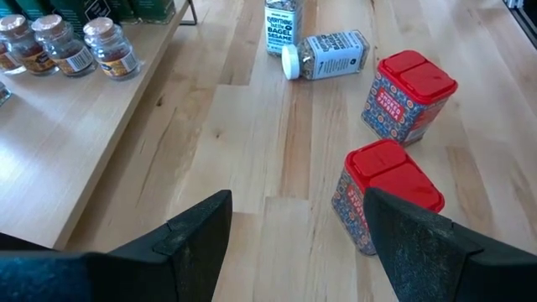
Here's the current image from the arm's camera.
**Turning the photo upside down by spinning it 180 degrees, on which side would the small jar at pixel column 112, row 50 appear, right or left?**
right

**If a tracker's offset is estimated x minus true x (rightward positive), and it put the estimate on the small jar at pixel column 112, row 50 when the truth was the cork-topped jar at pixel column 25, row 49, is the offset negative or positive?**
positive

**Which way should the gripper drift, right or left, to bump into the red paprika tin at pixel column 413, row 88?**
right

